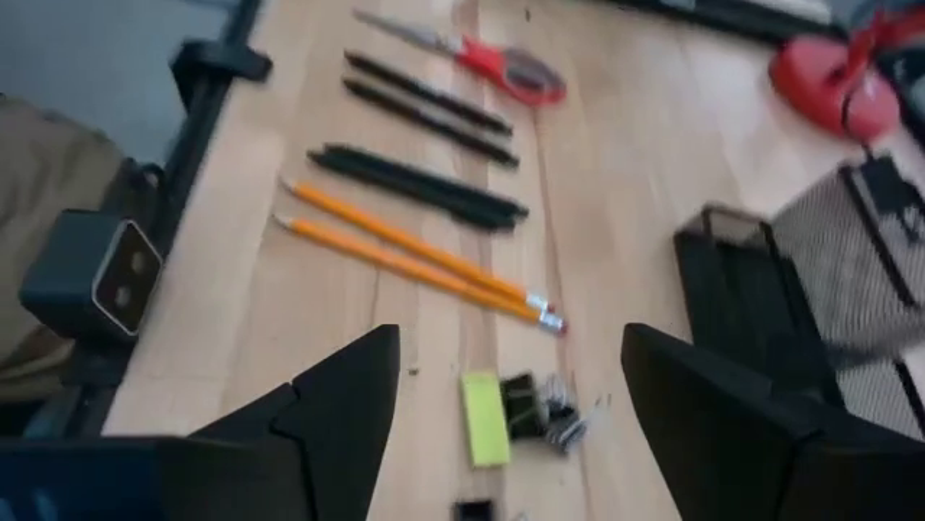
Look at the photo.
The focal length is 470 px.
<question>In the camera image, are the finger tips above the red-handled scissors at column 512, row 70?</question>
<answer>no</answer>
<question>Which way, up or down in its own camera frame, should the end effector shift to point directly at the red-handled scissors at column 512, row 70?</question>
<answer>up</answer>
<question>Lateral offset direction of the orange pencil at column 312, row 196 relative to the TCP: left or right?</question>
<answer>left</answer>
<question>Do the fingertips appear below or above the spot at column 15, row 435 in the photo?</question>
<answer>above</answer>
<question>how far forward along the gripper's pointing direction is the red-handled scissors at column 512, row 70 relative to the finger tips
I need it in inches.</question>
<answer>13.3</answer>
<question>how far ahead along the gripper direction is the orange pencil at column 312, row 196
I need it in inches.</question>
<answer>7.6</answer>
